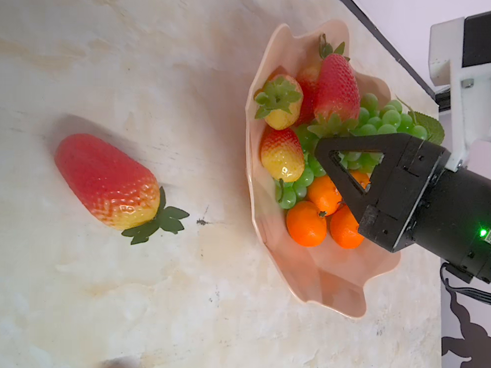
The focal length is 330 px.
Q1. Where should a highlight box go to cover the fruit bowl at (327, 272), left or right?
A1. right

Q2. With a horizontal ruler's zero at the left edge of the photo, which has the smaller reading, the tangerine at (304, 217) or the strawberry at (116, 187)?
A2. the strawberry

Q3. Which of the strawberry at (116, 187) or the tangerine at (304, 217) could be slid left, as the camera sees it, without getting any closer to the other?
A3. the strawberry

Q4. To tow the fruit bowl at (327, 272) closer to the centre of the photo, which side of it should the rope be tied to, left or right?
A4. left

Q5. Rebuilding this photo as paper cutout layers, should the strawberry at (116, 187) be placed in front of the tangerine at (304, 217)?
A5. yes

